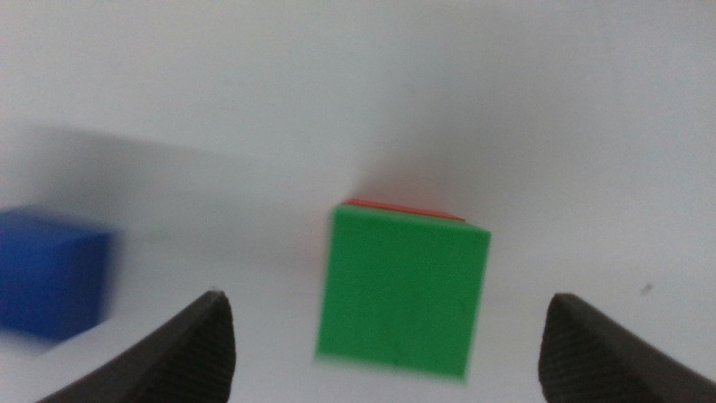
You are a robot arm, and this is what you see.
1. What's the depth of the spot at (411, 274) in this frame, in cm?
Approximately 16.6 cm.
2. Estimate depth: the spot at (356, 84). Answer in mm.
Approximately 258 mm.
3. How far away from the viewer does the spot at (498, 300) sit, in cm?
Approximately 26.4 cm.
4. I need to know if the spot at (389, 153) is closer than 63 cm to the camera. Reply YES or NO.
YES.
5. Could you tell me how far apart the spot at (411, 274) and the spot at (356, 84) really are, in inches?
Approximately 5.0 in.
